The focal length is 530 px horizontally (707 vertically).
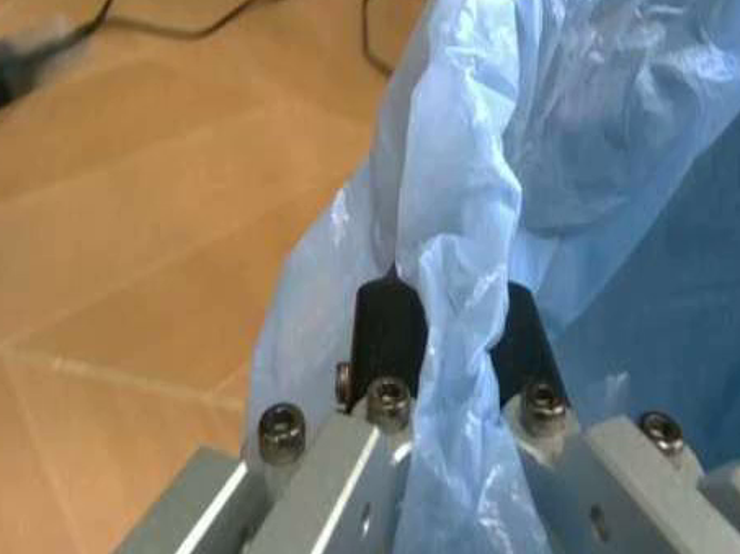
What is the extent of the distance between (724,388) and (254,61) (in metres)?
0.766

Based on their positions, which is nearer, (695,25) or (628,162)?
(695,25)

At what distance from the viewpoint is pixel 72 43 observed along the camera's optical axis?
29.50 inches

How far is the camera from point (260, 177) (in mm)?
713

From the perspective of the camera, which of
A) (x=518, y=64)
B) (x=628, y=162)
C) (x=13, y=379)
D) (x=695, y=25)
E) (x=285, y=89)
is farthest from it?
(x=285, y=89)

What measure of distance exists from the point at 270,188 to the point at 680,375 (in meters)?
0.582

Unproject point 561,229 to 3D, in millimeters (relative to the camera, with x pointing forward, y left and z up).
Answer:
(172, -63, 12)

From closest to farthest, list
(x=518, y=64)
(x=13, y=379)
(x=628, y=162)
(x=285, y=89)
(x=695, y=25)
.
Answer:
(x=518, y=64) < (x=695, y=25) < (x=628, y=162) < (x=13, y=379) < (x=285, y=89)

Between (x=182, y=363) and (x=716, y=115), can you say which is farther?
(x=182, y=363)

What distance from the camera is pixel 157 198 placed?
0.657 metres

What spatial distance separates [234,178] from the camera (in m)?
0.700

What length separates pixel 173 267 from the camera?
24.20 inches

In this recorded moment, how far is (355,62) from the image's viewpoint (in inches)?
35.08

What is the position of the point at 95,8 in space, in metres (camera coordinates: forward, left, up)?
(0.804, 0.410, 0.301)

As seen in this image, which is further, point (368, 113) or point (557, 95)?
point (368, 113)

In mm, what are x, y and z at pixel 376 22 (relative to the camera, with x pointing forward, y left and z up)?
(975, -14, 352)

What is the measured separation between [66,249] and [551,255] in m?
0.575

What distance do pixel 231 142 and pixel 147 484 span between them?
369 millimetres

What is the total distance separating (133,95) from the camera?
28.87 inches

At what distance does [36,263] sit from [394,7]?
70.7 cm

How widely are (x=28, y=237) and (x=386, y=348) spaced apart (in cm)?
62.0

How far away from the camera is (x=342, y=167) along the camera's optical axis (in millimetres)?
772

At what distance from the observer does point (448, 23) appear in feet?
0.325
